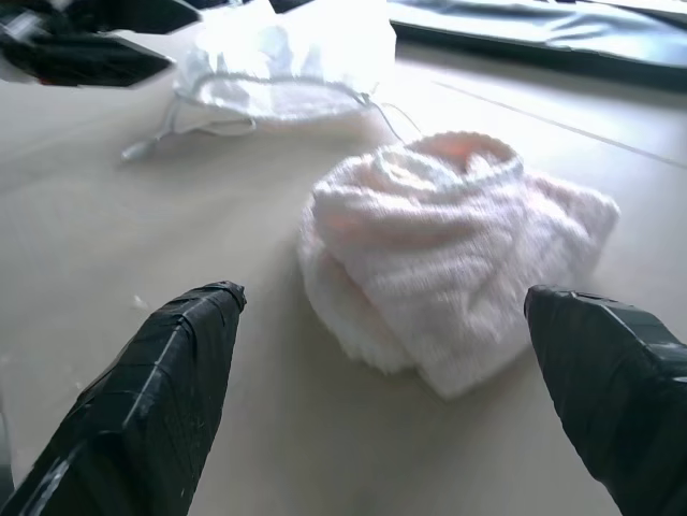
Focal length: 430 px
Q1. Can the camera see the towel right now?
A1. yes

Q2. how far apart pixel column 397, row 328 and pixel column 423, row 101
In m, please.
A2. 0.276

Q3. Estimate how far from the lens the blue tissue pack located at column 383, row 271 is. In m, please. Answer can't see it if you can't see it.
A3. can't see it

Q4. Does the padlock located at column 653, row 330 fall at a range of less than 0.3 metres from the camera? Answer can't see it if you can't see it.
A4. can't see it

